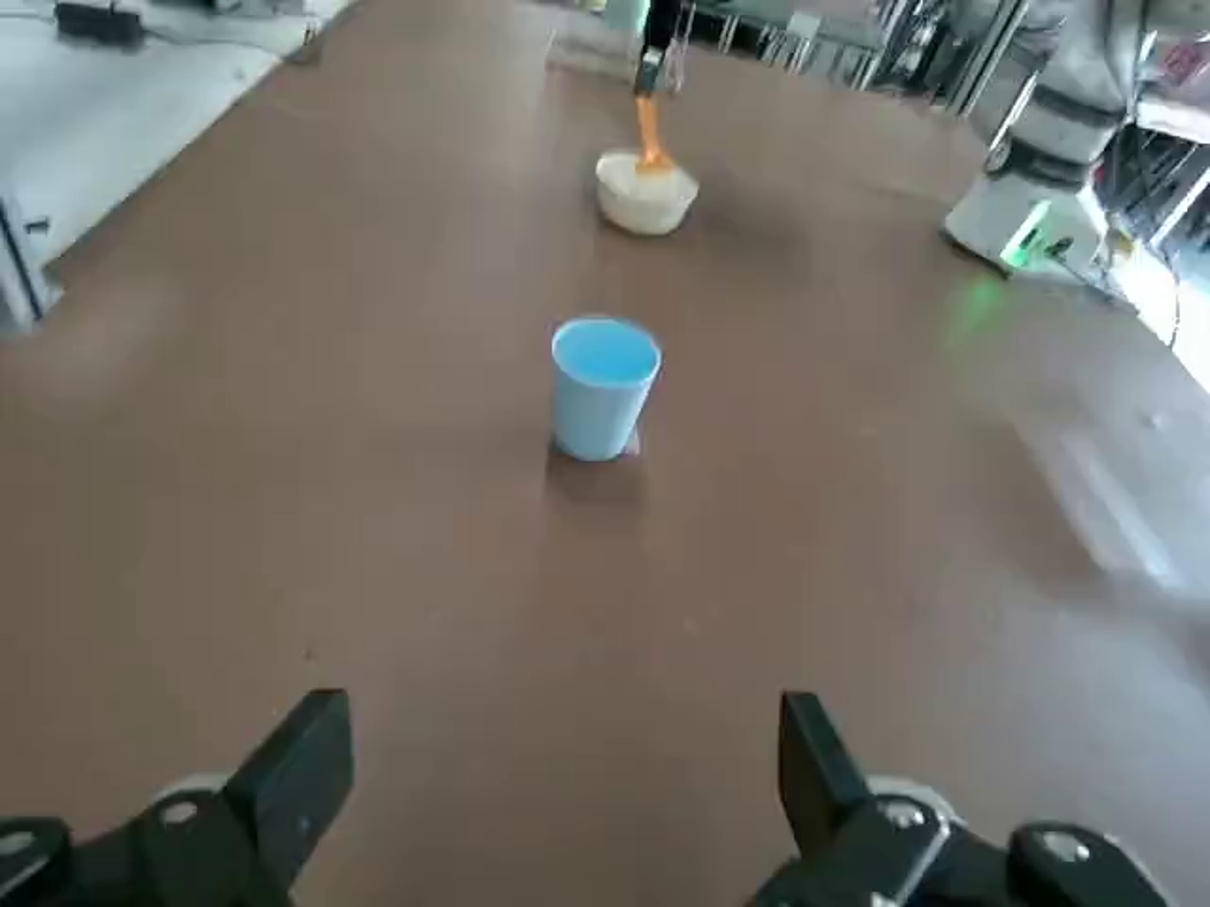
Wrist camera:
**Quick one: is the blue cup at (607,359) under 6.1 in wide? Answer yes or no.**
yes

**Can u tell how long the blue cup at (607,359) is
Measure in inches. Just the number.**
4.1

**From where this photo was taken, how far away is the blue cup at (607,359), in inches? Just the number.**
21.3

